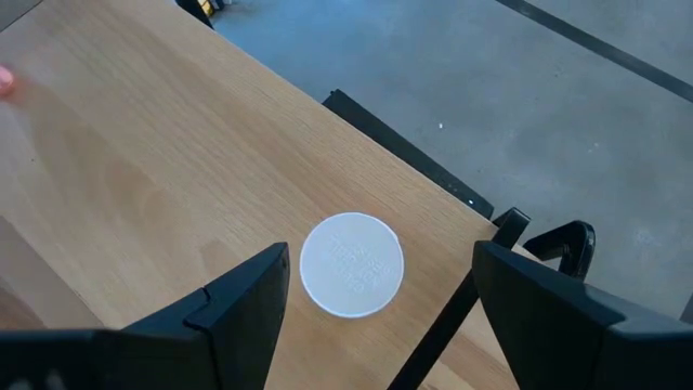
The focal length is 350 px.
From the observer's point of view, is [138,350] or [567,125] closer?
[138,350]

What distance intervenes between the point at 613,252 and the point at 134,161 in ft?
4.744

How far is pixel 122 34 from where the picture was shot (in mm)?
277

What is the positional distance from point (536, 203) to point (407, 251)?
4.029 ft

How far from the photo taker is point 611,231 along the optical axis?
1.231 m

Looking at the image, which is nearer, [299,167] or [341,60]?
[299,167]

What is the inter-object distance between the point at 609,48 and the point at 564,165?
2.016 ft

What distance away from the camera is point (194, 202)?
0.231 meters

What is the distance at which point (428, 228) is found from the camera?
0.223 m

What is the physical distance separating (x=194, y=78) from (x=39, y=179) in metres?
0.126

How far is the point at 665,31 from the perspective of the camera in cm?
150.4

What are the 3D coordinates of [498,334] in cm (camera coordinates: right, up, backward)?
(3.8, -3.7, -9.3)

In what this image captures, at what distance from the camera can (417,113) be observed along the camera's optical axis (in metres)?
1.406

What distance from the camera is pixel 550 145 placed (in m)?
1.343

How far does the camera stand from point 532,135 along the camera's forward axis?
4.456ft

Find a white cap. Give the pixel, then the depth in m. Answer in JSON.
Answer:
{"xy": [351, 265], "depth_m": 0.149}

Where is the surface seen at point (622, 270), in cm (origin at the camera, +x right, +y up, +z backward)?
(91.5, -25.7, -118.6)

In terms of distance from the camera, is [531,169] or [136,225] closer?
[136,225]
